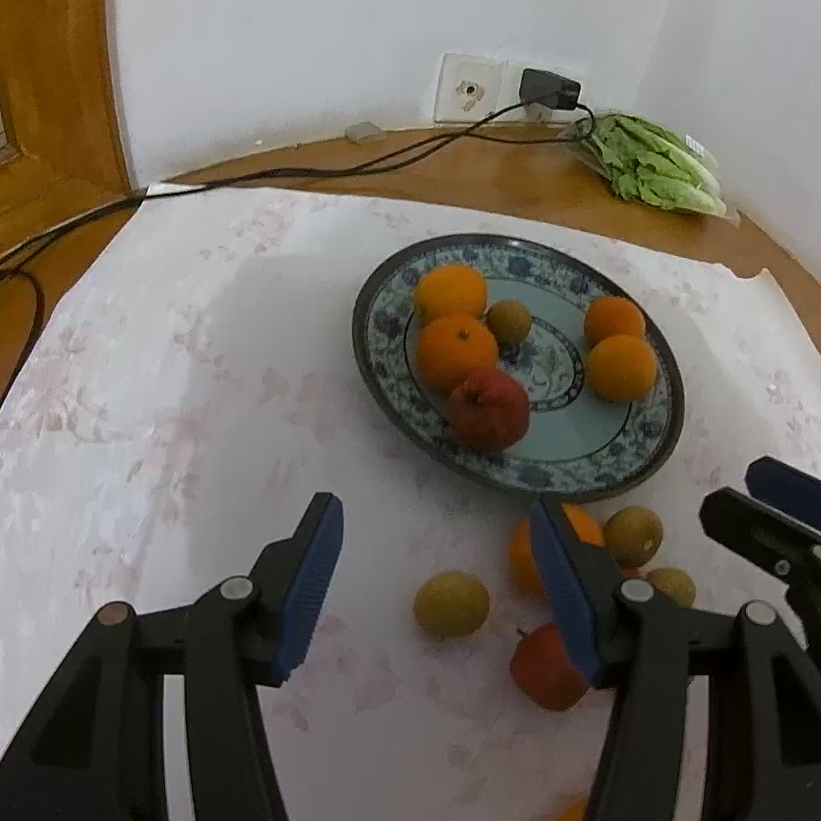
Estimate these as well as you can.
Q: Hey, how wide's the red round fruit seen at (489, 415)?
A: 3.1 cm.
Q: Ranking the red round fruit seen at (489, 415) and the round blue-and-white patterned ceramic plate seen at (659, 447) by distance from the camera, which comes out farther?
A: The round blue-and-white patterned ceramic plate.
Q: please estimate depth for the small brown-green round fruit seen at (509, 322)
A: 21.4 cm.
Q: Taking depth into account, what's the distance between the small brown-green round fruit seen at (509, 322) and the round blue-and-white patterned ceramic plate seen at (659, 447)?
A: 9.6 cm.
